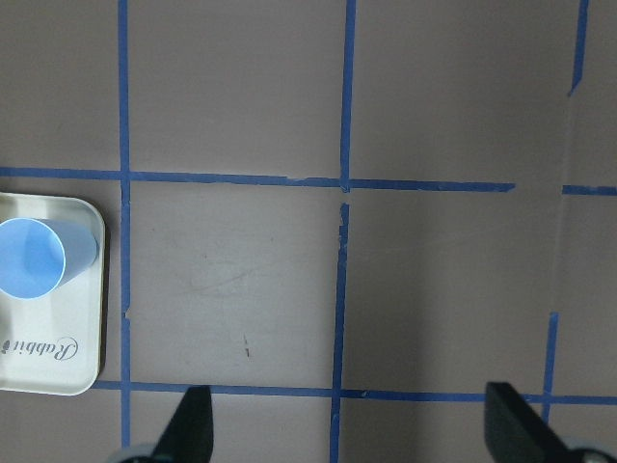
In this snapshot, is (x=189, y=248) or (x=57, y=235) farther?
(x=189, y=248)

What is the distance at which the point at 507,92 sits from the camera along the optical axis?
474 mm

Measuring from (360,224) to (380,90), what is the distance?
0.14 metres

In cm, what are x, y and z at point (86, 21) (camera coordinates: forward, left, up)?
(46.9, 23.6, 22.3)

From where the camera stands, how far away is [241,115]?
1.569 ft

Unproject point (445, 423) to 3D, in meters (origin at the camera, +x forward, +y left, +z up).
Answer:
(0.513, -0.155, -0.219)

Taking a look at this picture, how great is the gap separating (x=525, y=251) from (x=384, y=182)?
0.571ft

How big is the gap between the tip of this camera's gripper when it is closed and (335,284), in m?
0.34

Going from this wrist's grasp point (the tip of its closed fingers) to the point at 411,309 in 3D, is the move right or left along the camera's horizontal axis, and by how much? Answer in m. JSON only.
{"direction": "right", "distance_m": 0.099}

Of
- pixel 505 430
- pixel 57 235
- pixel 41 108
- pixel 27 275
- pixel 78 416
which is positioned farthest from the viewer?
pixel 78 416

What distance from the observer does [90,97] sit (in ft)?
1.56

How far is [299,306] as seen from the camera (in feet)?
1.64

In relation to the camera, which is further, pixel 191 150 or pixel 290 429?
pixel 290 429

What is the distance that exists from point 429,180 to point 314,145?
0.13 metres

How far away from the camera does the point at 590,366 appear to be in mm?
506

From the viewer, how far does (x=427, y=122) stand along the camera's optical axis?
47.8cm

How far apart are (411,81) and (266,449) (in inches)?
17.43

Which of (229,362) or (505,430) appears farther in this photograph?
(229,362)

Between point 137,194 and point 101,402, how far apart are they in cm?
24.4

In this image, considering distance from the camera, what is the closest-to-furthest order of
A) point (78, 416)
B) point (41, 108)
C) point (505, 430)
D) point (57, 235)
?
point (505, 430), point (57, 235), point (41, 108), point (78, 416)

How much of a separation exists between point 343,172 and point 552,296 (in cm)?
27.1

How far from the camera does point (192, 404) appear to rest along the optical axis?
5.19 inches

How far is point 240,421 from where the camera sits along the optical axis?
514 millimetres

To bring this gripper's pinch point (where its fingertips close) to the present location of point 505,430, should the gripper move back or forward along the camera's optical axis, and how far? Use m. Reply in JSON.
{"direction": "back", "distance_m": 0.031}

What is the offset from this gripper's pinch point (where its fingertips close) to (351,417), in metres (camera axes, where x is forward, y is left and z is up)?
(0.353, -0.034, -0.153)

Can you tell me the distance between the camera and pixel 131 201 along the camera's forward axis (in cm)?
48.9

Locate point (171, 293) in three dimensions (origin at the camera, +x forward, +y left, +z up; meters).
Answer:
(0.499, 0.156, -0.067)
